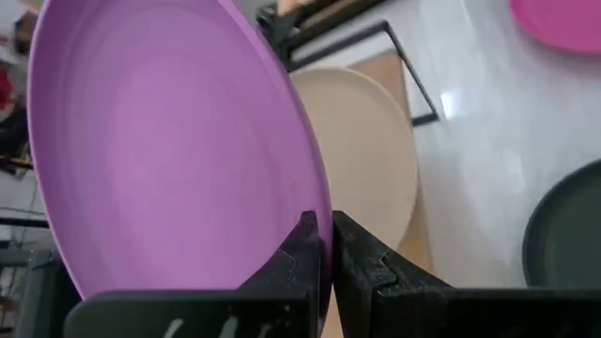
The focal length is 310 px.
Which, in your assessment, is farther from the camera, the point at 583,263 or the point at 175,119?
the point at 583,263

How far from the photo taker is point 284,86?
0.082m

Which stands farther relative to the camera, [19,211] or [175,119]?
[19,211]

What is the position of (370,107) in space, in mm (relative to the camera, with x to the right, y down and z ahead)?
(43, -41, 194)

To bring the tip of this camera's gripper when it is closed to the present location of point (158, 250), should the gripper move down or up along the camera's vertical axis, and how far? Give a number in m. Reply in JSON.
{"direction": "down", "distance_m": 0.024}

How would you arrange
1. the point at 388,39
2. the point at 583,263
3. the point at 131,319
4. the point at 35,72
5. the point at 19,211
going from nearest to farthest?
the point at 131,319
the point at 35,72
the point at 583,263
the point at 388,39
the point at 19,211

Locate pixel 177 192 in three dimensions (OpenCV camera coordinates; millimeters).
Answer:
(-63, 11, 152)

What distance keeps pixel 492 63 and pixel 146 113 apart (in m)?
0.337

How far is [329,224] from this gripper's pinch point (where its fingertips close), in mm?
23

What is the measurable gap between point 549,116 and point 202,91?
0.314 metres

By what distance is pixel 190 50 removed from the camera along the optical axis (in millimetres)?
125

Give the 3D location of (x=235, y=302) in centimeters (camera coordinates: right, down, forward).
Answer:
(-0.8, 1.5, 3.4)

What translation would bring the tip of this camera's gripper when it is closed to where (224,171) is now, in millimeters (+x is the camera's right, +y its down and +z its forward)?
(-45, -19, 25)

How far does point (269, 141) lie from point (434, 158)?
27.1 centimetres

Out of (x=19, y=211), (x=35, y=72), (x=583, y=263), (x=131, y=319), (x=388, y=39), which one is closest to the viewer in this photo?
(x=131, y=319)

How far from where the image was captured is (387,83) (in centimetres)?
22.4

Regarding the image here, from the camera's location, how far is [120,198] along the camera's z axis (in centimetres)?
17.4

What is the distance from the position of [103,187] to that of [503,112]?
13.84 inches

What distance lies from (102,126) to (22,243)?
306.0 cm

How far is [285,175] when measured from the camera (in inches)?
4.46

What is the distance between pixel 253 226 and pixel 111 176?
0.101 metres

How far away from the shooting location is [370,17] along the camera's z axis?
0.422 metres

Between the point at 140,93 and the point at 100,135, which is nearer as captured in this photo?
the point at 140,93

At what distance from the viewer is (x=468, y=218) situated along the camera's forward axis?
0.998 ft

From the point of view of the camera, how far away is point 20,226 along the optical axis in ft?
7.465

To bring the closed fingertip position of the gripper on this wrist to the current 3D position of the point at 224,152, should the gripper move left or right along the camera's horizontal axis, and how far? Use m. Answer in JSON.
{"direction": "left", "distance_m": 0.044}

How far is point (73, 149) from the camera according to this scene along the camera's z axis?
179 millimetres
